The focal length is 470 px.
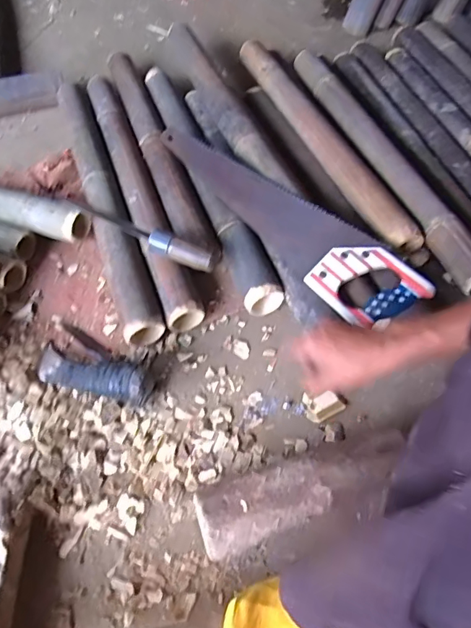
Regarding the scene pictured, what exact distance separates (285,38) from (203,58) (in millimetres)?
319

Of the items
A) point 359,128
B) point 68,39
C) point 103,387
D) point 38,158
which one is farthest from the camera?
point 68,39

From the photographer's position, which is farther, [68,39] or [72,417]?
[68,39]

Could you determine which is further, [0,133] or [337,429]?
[0,133]

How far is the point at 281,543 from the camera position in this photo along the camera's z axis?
59.1 centimetres

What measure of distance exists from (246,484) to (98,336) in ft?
1.040

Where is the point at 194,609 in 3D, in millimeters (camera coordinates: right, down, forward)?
(-44, 317, 565)

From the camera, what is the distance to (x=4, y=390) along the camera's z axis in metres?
0.681

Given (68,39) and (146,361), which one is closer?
(146,361)

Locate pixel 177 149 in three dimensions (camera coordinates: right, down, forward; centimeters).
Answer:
(-10.3, -29.0, 79.8)

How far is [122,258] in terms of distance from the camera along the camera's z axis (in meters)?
0.721

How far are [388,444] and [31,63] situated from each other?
1.217 m

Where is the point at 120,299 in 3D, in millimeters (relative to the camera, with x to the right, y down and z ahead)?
(-169, -24, 701)

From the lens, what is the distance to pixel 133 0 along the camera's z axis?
1290 millimetres

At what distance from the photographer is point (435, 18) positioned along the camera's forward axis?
1087mm

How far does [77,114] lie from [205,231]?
40.4 centimetres

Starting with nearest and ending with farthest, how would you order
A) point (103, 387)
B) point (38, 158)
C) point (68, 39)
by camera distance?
point (103, 387) < point (38, 158) < point (68, 39)

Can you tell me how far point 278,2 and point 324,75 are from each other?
552 mm

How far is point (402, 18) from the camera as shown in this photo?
109.7cm

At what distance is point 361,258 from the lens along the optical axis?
25.94 inches

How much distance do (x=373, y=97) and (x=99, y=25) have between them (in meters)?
0.829

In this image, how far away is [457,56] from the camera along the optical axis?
95.1 cm

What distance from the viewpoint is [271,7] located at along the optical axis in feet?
4.136
